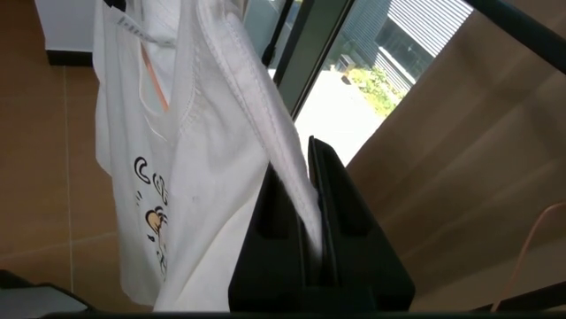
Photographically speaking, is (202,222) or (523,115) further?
(523,115)

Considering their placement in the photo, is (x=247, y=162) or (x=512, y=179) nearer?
(x=247, y=162)

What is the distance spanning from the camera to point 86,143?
133.2 centimetres

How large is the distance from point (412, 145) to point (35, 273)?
1.257 m

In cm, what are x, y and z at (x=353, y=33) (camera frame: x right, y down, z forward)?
(26.4, -46.0, 104.0)

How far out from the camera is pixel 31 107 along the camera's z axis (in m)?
1.356

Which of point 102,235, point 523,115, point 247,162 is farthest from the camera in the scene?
point 102,235

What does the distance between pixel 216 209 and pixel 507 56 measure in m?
0.576

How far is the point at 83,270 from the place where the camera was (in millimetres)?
1016

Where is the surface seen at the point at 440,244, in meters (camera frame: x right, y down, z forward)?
(0.366, 0.193, 0.651)

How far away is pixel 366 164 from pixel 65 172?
48.71 inches

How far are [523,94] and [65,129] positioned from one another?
166.9 cm

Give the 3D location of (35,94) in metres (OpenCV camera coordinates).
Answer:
(-1.227, -0.327, 1.413)

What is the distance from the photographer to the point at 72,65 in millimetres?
1605

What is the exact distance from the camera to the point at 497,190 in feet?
1.733

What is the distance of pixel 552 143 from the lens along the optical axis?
1.474 feet

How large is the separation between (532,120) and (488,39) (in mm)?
161

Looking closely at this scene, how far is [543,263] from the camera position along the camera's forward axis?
18.51 inches

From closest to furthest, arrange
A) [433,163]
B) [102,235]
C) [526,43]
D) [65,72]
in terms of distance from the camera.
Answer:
[526,43], [433,163], [102,235], [65,72]

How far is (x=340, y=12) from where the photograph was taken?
1.096 m

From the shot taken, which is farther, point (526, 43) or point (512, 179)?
point (512, 179)

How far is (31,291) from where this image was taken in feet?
2.459

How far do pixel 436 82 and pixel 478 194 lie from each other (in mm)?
240
